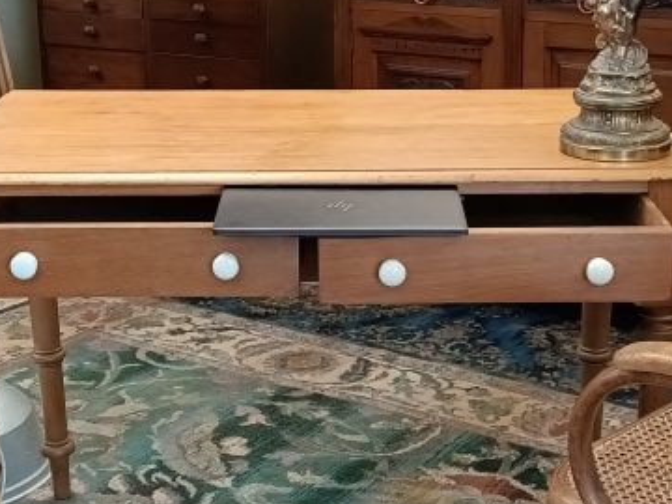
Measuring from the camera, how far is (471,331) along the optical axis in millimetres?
3648

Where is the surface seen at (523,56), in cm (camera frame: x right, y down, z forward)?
(49, -51, 353)

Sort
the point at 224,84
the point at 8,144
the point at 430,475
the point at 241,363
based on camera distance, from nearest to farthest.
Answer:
the point at 8,144, the point at 430,475, the point at 241,363, the point at 224,84

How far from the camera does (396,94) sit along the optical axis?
2.47 m

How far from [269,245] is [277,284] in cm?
6

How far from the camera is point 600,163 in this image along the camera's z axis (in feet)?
6.41

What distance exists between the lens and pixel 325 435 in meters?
2.98

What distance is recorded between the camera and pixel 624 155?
195 cm

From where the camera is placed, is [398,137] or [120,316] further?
[120,316]

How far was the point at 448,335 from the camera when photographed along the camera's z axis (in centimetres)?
362

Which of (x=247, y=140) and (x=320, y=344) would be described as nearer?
(x=247, y=140)

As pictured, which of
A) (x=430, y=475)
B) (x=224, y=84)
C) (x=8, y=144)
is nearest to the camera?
(x=8, y=144)

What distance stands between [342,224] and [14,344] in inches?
75.4

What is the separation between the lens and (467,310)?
381 centimetres

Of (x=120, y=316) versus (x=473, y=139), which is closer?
(x=473, y=139)

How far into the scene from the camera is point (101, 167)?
1.97 m

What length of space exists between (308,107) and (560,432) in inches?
41.6

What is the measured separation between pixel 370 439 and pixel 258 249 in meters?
1.15

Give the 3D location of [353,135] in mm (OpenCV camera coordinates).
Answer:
(28, -186, 2164)

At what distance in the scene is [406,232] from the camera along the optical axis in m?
1.85

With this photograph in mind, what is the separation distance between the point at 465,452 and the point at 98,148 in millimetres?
1197

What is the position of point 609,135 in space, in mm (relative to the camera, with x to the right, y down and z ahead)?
(395, -168, 1964)

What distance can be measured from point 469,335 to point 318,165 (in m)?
1.72
